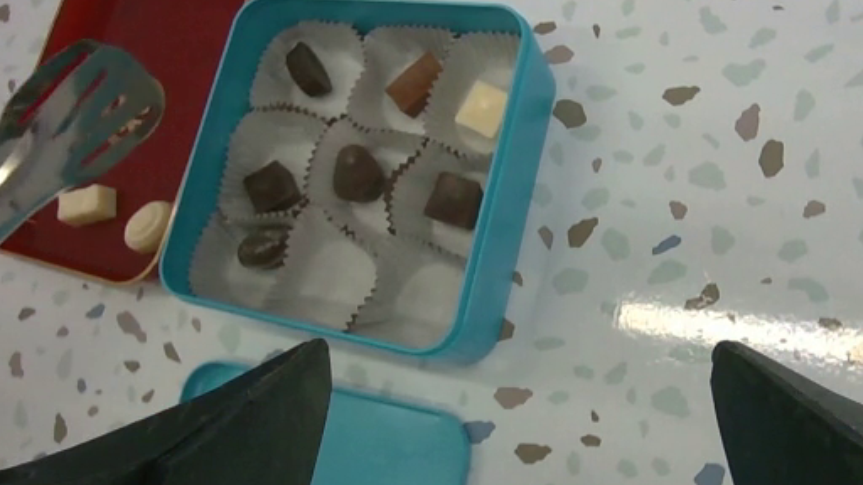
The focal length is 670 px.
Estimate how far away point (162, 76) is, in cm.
46.5
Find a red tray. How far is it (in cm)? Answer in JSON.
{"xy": [162, 2], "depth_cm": 48.1}
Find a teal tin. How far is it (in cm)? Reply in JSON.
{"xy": [267, 14], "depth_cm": 39.4}
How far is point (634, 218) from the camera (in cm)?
35.5
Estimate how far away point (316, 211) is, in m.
0.378
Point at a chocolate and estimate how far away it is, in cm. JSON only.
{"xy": [454, 201], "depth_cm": 36.7}
